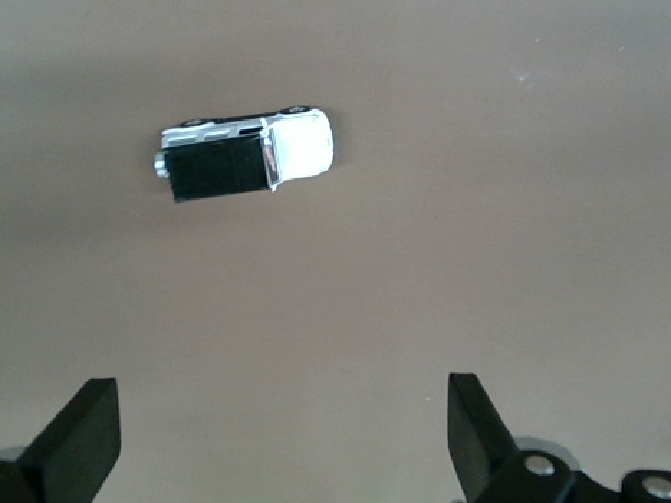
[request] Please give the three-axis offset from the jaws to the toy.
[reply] 1.8 inches left; 2.2 inches up; 9.3 inches forward.
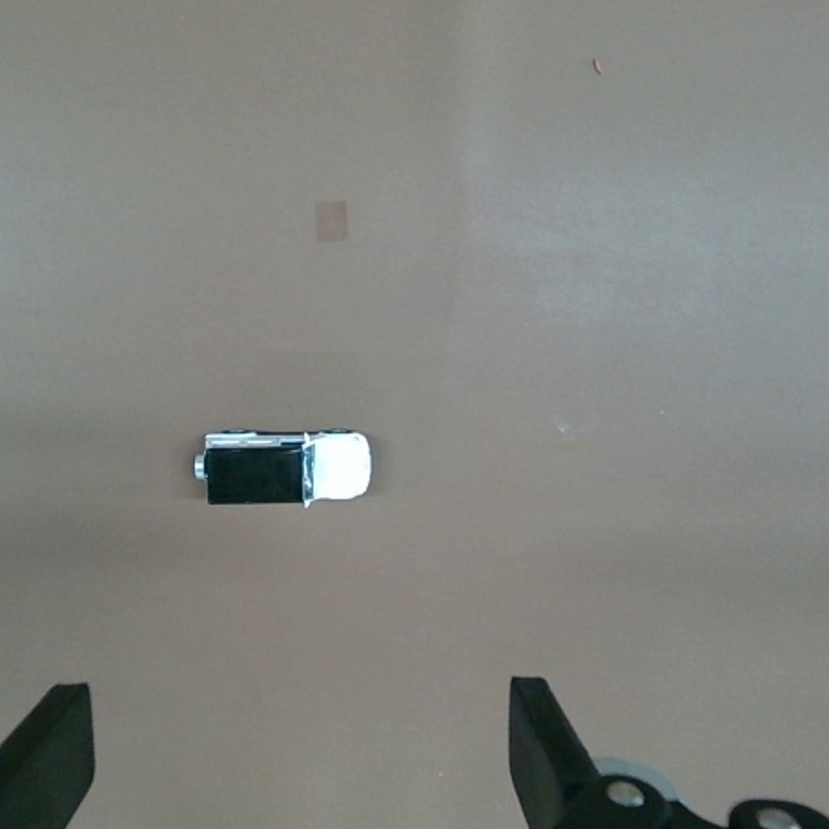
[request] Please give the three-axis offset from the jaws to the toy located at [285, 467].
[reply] 1.5 inches left; 0.0 inches up; 14.4 inches forward.
